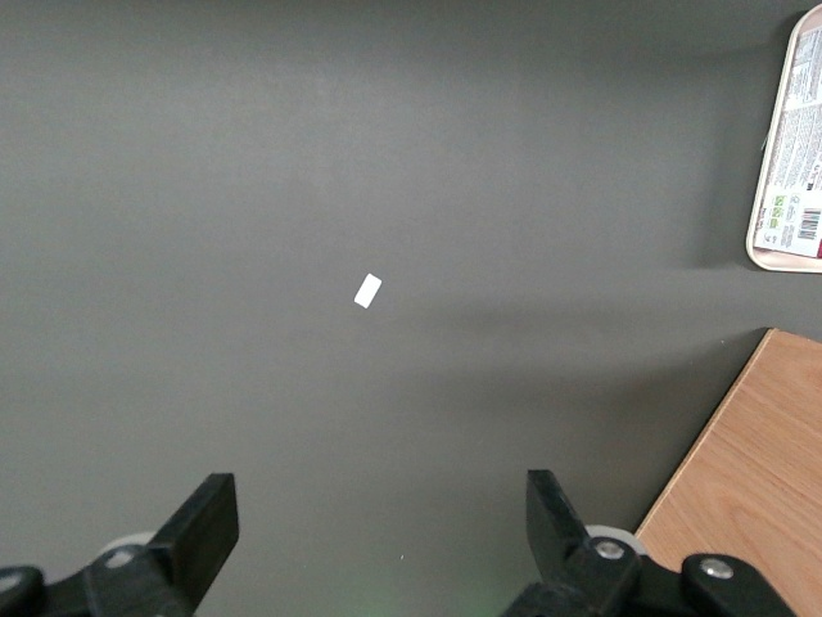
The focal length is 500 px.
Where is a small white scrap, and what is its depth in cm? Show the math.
Position in the image: (369, 291)
Edge pixels: (359, 305), (375, 276)
Apparent size = √((375 − 359)² + (305 − 276)²) = 33 px
True size ≈ 3.8 cm
Distance = focal length × true size ÷ apparent size = 500 × 3.8 ÷ 33 = 57.6 cm
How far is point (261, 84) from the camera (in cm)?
50.3
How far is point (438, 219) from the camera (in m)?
0.54
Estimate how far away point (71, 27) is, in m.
0.49
